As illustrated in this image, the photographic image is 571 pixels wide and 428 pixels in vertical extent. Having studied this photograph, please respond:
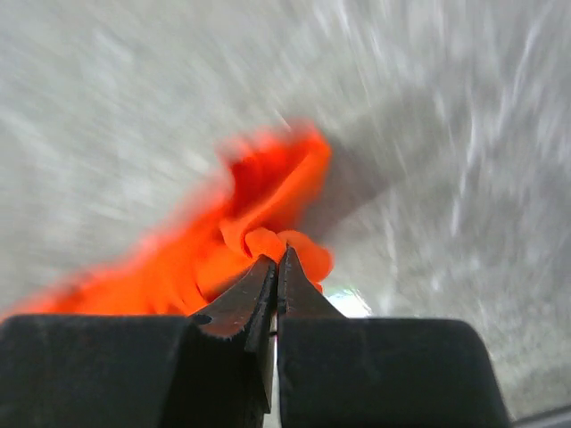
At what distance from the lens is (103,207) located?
0.35 m

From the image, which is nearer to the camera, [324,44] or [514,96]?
[514,96]

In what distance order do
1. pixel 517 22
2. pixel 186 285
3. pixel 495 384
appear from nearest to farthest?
pixel 495 384 → pixel 517 22 → pixel 186 285

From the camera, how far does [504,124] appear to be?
0.784 feet

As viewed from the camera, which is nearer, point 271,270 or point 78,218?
point 271,270

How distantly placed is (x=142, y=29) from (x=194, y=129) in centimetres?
11.1

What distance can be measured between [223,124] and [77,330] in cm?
28.8

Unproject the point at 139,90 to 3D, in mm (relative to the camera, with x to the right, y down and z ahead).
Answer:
(-145, -116, 330)

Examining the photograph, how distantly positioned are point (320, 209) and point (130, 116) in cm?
20.6

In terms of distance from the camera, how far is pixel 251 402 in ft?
0.23

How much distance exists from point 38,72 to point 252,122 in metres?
0.26

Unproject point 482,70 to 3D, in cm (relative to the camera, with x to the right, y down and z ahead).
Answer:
(13.1, -9.8, 24.1)

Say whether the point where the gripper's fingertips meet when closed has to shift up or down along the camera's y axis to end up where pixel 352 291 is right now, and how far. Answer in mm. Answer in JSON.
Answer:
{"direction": "down", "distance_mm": 44}

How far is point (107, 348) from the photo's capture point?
0.03 metres

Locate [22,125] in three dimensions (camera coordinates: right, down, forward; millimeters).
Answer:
(-297, -96, 381)

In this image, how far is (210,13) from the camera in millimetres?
302

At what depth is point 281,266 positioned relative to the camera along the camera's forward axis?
4.71 inches

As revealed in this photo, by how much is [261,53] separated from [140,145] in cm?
14.4

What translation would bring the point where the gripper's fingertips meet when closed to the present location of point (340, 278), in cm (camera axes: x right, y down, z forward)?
(4.3, 3.5, 13.3)

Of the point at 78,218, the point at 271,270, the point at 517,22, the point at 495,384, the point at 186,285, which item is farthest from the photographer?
the point at 78,218

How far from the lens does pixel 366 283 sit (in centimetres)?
27.6

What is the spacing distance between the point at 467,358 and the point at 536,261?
25.8cm

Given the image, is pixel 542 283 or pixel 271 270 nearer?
pixel 271 270

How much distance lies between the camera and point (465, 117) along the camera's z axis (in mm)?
246

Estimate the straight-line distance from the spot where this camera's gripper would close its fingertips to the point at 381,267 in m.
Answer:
0.14

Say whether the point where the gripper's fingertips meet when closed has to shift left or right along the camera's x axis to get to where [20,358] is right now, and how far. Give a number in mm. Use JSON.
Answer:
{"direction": "left", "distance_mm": 20}

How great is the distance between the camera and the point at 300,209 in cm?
27.9
